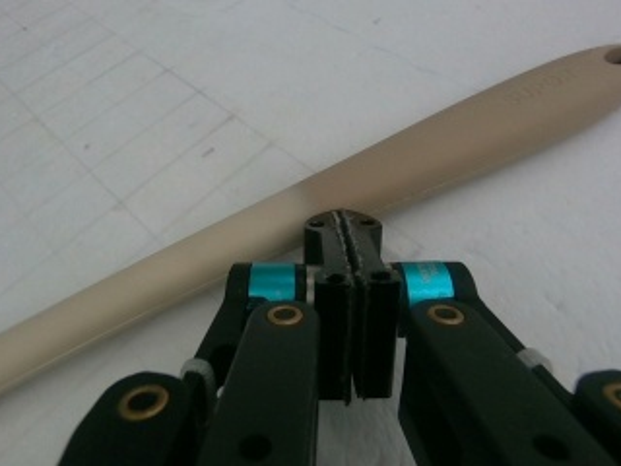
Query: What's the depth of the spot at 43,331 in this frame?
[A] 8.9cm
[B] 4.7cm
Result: A
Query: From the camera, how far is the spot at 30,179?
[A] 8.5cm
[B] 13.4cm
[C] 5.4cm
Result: B
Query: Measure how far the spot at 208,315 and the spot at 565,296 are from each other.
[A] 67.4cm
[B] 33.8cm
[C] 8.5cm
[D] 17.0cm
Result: C
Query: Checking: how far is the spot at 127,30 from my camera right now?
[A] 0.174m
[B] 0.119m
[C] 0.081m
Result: A
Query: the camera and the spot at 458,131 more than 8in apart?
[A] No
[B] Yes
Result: A
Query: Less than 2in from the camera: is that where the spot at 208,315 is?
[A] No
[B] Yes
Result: A
